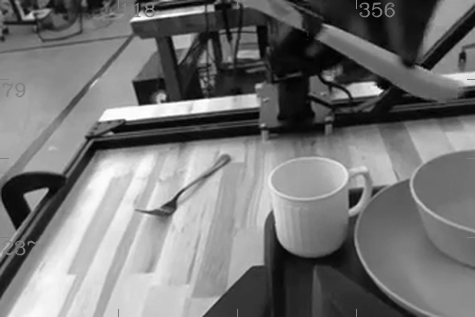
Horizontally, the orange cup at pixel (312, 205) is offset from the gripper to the right.
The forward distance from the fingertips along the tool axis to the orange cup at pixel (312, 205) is 35.5 centimeters.
